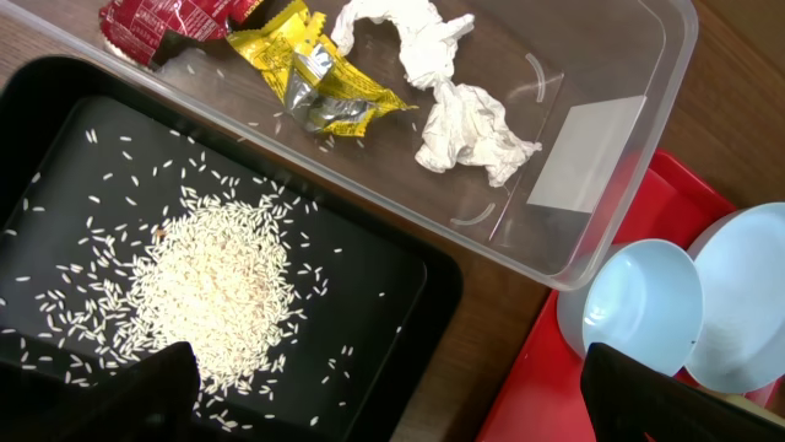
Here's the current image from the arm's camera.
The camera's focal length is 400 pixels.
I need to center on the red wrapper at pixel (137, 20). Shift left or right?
The answer is left.

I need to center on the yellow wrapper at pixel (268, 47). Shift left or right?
The answer is left.

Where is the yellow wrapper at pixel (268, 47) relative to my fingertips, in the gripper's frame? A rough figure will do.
You'd move 8 cm left, 6 cm up and 20 cm forward.

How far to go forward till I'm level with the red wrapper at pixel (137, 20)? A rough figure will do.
17 cm.

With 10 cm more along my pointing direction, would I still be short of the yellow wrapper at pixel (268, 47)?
yes

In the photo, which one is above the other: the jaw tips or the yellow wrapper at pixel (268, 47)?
The yellow wrapper at pixel (268, 47) appears above the jaw tips in the photo.

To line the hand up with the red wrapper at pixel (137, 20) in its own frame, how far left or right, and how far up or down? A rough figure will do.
The in-plane displacement from the gripper axis to the red wrapper at pixel (137, 20) amounts to 14 cm left and 8 cm up.

